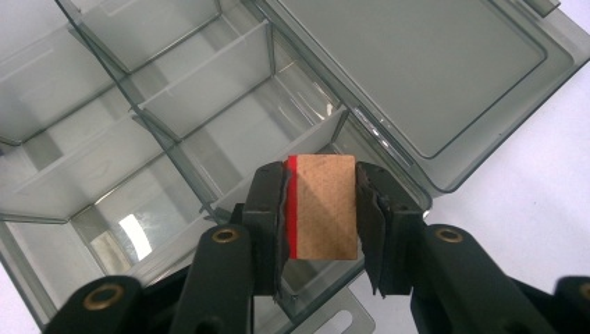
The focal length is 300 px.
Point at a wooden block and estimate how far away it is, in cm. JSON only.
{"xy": [320, 209], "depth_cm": 8.8}
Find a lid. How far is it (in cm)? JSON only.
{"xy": [450, 66], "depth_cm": 16.1}
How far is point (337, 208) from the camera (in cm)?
8.9
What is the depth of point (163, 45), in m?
0.161
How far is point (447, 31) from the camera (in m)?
0.167
